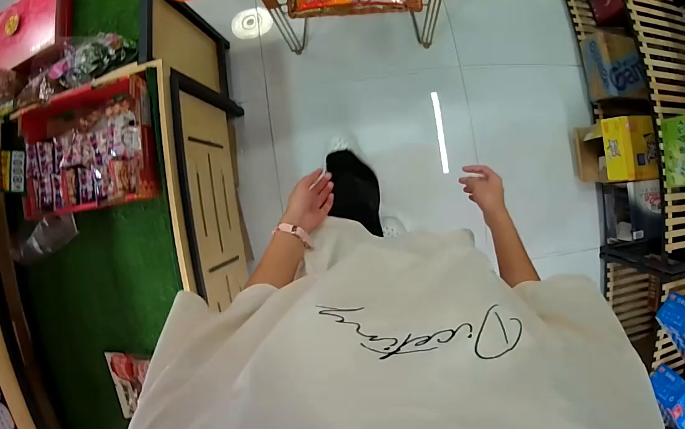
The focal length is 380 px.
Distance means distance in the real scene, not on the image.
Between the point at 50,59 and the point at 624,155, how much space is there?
190.9cm

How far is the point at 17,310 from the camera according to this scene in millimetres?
833

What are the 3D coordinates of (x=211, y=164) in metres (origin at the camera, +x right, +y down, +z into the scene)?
(-0.421, -0.164, 1.179)

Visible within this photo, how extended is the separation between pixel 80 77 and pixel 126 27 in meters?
0.237

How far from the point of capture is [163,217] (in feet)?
2.847

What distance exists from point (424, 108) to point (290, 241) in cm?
99.2

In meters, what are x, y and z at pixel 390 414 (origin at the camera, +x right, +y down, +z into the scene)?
(0.030, 0.116, 0.200)

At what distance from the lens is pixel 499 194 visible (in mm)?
617

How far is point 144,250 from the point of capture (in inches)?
35.10

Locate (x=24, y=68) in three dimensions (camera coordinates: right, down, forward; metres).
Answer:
(-0.991, -0.491, 0.826)

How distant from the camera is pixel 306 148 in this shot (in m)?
1.429

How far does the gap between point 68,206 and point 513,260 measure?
0.994 m

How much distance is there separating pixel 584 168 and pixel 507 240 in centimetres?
113.4

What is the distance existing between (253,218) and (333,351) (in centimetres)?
127.6

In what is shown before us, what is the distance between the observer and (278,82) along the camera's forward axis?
4.787 feet

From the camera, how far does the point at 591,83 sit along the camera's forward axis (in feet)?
4.078

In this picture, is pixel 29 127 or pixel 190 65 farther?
pixel 190 65

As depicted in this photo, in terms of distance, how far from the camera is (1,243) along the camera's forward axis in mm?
812

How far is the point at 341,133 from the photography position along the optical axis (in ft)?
4.586
